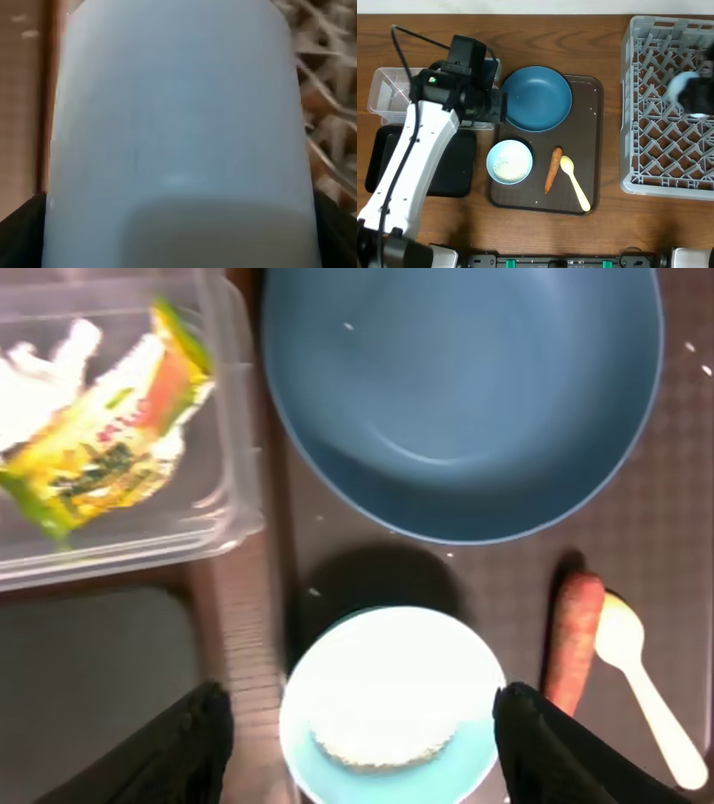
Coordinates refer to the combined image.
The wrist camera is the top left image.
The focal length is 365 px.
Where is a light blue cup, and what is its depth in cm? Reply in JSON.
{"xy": [176, 113], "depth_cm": 7.1}
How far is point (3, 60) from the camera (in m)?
0.36
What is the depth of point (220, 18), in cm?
8.1
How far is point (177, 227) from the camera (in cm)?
6.4
